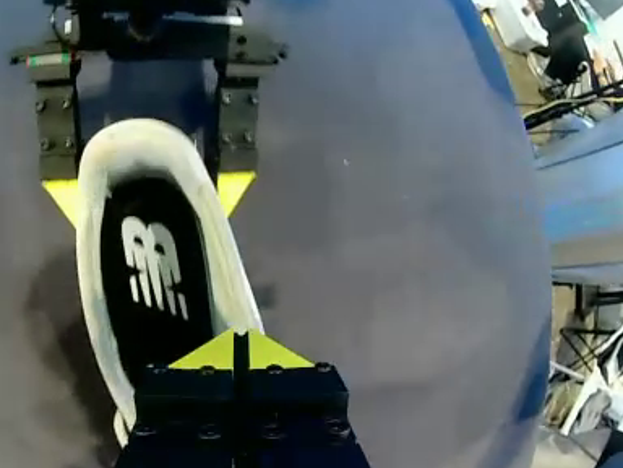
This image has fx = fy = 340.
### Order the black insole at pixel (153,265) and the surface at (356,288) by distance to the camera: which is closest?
the black insole at pixel (153,265)

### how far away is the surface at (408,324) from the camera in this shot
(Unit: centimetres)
28.0 cm

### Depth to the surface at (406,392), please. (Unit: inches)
10.9 in

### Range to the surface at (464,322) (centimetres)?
30.8 cm

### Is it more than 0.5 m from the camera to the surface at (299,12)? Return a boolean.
false

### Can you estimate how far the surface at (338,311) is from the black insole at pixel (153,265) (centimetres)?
14.1 cm

